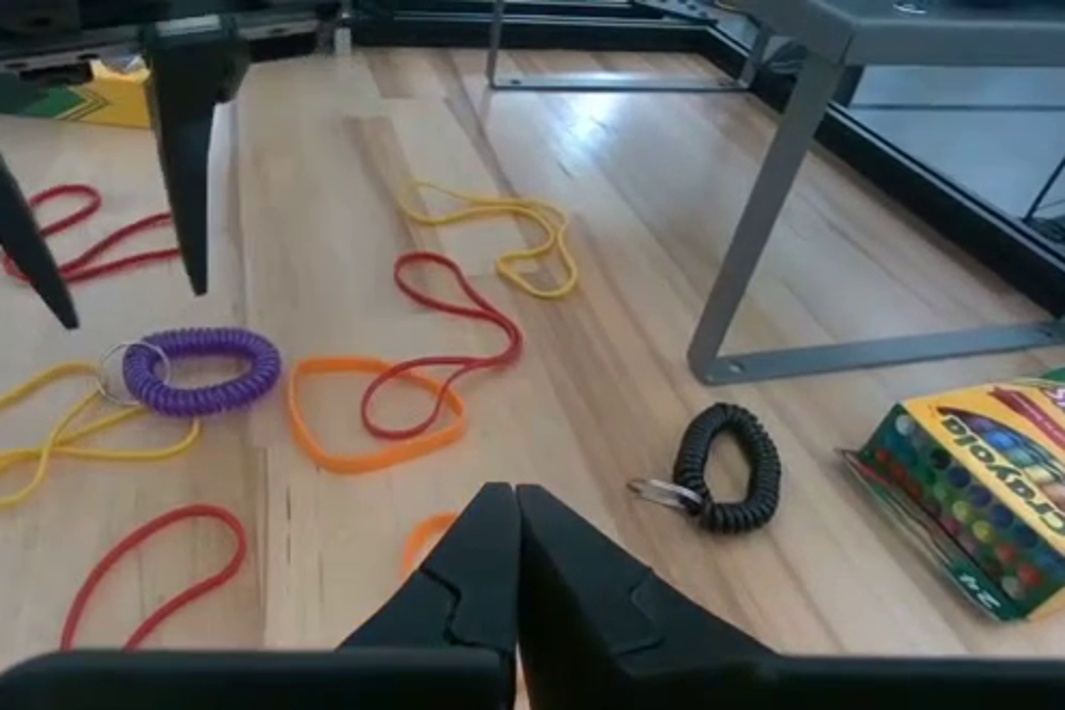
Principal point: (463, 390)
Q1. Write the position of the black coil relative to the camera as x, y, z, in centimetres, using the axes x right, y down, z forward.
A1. (8.5, 3.9, 22.1)

